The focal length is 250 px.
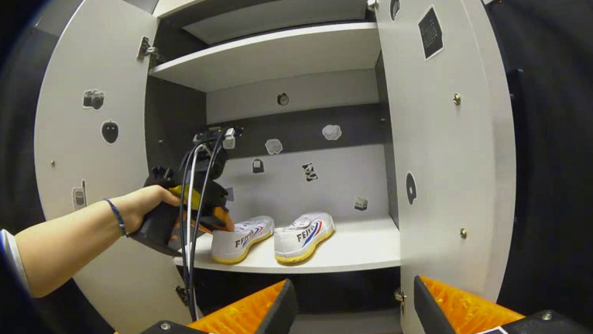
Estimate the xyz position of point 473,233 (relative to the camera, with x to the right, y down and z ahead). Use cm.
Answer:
(11.9, 5.4, 13.2)

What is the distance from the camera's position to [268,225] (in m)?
0.613

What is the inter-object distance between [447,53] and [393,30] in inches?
6.63

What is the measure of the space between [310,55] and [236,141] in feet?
1.282

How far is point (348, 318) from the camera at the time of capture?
1.691 ft

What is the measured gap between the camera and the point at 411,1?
0.173 metres

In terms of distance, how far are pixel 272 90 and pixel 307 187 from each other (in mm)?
363

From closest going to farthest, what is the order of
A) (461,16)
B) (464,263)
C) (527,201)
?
(461,16) → (464,263) → (527,201)

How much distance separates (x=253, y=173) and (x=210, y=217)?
35.0cm

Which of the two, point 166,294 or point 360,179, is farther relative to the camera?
point 360,179

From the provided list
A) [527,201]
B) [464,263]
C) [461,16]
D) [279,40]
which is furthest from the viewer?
[527,201]

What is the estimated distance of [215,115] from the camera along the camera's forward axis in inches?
30.78

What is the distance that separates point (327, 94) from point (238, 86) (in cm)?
29.3

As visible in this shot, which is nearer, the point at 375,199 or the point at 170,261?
the point at 170,261

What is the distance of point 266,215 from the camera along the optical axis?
0.810m

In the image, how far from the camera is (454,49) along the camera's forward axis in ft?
0.407

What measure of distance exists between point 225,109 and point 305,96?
0.877 feet

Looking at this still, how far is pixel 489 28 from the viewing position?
9.2 centimetres

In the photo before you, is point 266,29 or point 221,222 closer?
point 221,222

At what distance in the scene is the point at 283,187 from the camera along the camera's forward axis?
2.581 feet

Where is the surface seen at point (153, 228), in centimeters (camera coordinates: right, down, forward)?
(-23.1, 10.5, 33.1)

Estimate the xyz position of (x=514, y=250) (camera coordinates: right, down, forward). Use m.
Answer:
(0.936, 0.442, 0.712)

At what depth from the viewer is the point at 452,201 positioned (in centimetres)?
17.0
